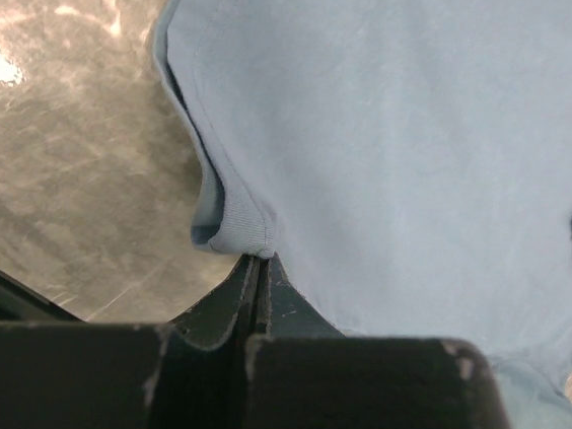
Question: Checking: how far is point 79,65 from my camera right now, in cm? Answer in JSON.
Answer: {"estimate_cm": 16.7}

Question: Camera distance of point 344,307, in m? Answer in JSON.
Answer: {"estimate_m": 0.293}

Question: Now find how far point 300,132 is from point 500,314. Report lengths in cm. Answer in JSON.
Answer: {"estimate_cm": 29.4}

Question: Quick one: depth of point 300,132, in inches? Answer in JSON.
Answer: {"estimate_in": 8.7}

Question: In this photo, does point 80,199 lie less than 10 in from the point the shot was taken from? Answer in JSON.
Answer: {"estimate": true}

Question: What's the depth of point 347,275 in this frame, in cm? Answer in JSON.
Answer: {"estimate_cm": 28.2}

